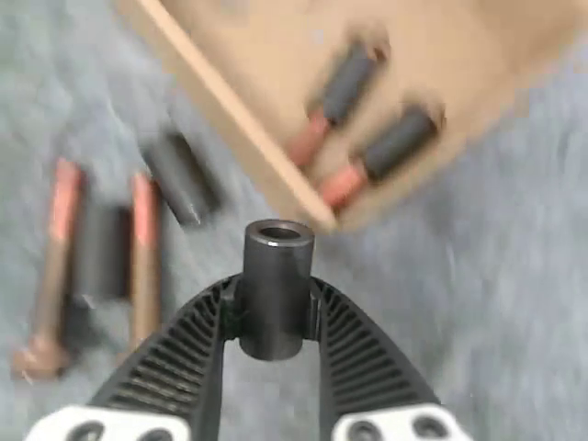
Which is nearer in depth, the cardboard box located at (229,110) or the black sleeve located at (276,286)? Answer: The black sleeve
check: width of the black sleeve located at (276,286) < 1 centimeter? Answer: No
